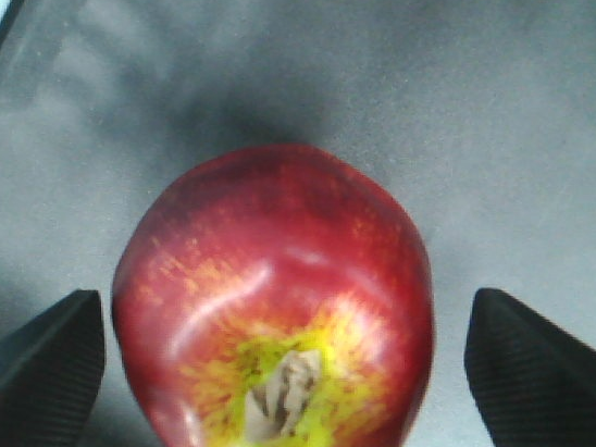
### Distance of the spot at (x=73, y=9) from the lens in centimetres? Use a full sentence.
The camera is separated from the spot at (x=73, y=9) by 16.5 cm.

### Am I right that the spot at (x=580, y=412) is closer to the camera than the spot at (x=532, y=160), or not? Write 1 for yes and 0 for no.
1

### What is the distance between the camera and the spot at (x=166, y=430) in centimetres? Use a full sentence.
The camera is separated from the spot at (x=166, y=430) by 10.5 cm.

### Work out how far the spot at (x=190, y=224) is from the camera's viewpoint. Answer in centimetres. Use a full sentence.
The distance from the camera to the spot at (x=190, y=224) is 10.6 cm.

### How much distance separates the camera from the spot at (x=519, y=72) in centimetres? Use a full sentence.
The distance between the camera and the spot at (x=519, y=72) comes out to 16.0 cm.

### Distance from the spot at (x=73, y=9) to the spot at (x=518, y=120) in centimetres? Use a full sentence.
Going straight from the spot at (x=518, y=120) to the spot at (x=73, y=9) covers 14.1 cm.

